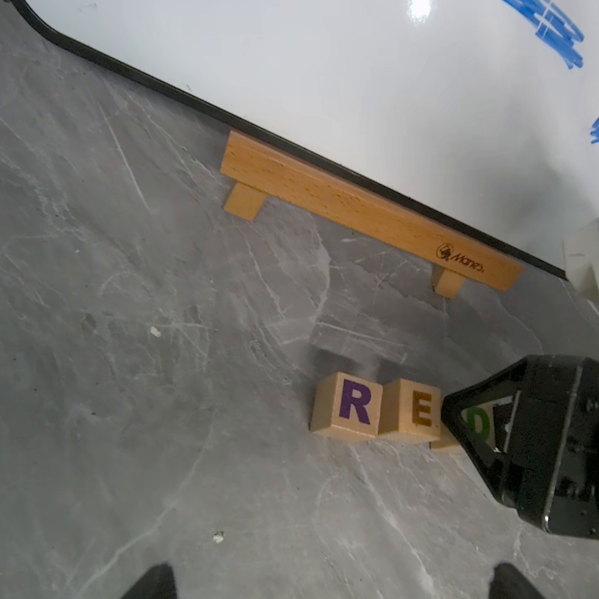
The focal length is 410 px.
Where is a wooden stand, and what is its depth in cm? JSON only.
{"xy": [267, 173], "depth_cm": 20.9}
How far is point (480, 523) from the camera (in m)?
0.27
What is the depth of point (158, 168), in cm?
24.3
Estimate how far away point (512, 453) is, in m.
0.17
